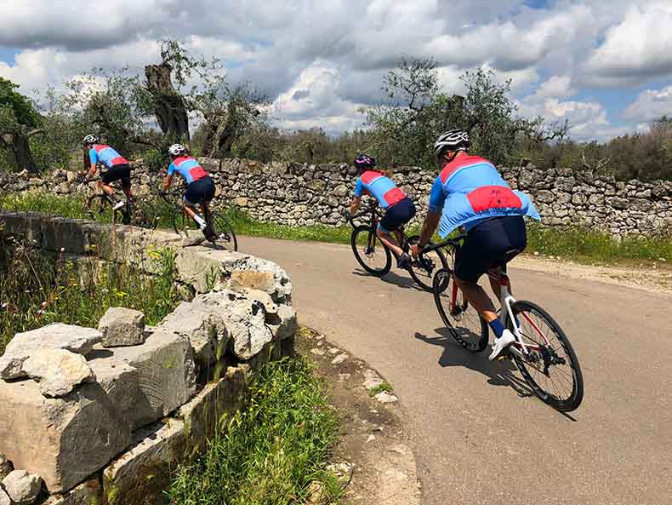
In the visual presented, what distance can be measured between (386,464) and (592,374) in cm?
248

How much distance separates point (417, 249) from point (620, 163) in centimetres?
3752

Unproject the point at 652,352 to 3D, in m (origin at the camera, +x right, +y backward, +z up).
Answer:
(3.33, -5.38, -1.06)

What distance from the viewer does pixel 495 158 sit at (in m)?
19.7

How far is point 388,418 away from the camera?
4156 millimetres

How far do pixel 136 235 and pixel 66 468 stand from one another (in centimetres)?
409

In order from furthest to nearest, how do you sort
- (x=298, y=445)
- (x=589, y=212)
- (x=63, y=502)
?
(x=589, y=212)
(x=298, y=445)
(x=63, y=502)

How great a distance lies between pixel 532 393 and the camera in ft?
14.7

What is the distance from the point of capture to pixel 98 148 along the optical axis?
35.1ft

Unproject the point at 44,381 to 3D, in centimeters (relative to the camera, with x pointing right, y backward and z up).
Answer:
(-129, -225, -57)

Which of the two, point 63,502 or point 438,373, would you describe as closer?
point 63,502

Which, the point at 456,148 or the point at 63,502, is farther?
the point at 456,148

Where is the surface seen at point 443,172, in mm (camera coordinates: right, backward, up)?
(916, -4348, 681)

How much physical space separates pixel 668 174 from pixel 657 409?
35.4m

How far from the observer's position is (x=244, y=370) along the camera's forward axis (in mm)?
3752

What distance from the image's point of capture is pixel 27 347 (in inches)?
102

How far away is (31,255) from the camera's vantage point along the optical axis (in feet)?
20.3

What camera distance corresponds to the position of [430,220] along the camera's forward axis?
486 centimetres

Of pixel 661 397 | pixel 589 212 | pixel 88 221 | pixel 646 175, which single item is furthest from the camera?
pixel 646 175

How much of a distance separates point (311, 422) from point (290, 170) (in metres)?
13.8

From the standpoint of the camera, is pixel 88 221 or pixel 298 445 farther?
pixel 88 221

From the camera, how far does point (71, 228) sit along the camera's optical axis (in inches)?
257

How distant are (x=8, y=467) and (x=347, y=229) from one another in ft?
44.2
